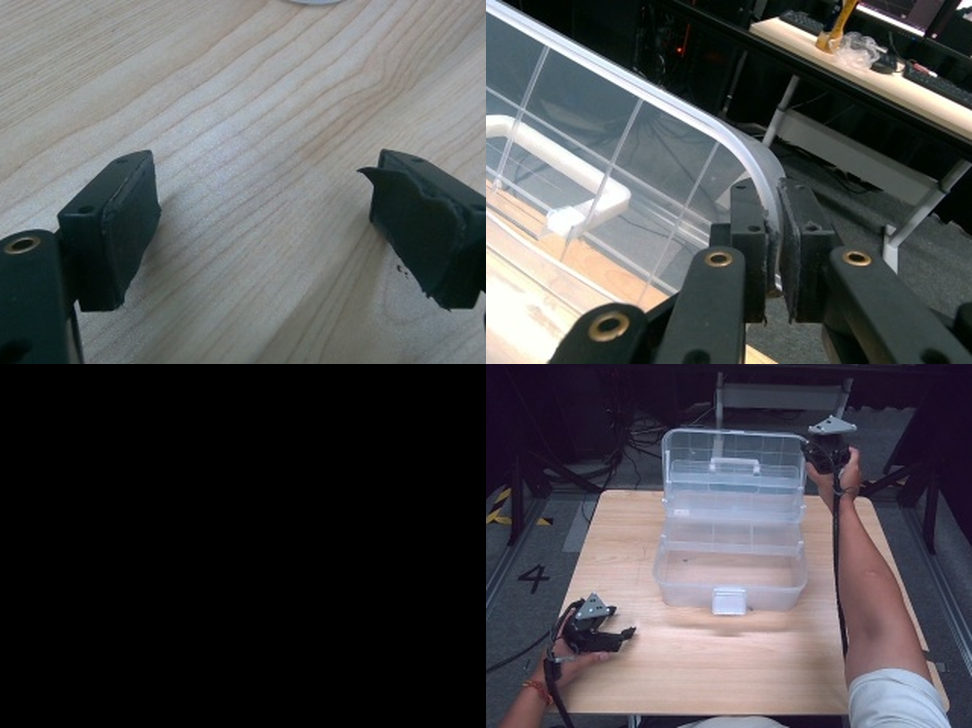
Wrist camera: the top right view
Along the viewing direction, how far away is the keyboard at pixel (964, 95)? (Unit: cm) 106.2 cm
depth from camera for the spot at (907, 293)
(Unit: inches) 2.4 in
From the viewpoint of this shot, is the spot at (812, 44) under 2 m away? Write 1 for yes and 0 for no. 1
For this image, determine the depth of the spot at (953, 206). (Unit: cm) 181.5 cm
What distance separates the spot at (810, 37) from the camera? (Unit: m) 1.079 m
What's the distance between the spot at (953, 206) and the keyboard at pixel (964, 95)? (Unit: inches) 39.3 in
